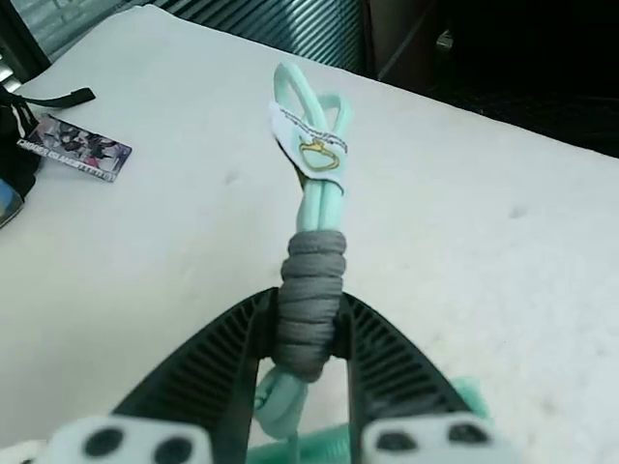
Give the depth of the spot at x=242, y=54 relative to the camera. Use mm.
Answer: About 538 millimetres.
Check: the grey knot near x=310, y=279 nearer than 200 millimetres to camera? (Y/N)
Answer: Y
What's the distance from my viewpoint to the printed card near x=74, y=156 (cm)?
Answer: The printed card near x=74, y=156 sits about 44 centimetres away.
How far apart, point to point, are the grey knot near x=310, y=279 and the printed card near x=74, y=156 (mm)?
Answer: My estimate is 404 millimetres.
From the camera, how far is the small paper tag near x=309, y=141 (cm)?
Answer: Depth: 14 centimetres.
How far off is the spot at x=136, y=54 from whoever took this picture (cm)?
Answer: Roughly 56 centimetres from the viewpoint.
